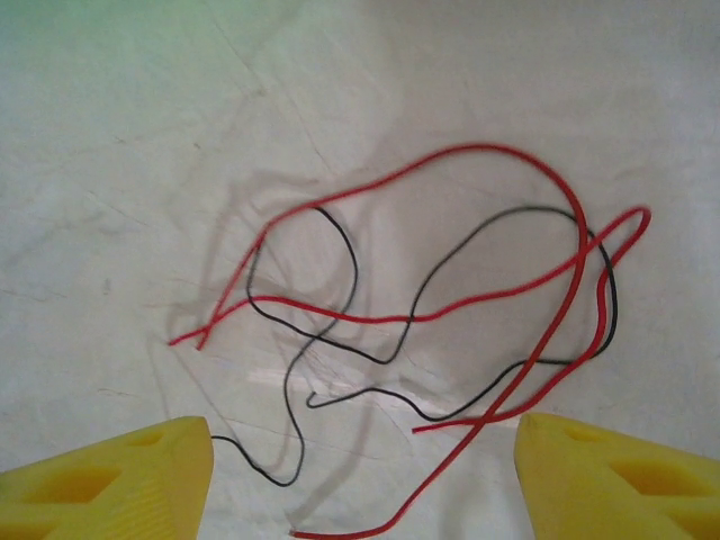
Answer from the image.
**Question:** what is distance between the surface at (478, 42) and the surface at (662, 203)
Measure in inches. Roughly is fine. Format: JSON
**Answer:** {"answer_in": 4}

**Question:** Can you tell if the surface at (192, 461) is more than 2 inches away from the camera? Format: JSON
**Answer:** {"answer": true}

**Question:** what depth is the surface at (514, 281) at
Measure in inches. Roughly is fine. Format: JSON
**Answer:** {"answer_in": 8}

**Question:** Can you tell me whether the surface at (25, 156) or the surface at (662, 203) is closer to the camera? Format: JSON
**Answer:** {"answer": "surface at (662, 203)"}

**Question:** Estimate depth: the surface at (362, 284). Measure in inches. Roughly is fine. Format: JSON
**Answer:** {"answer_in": 9}

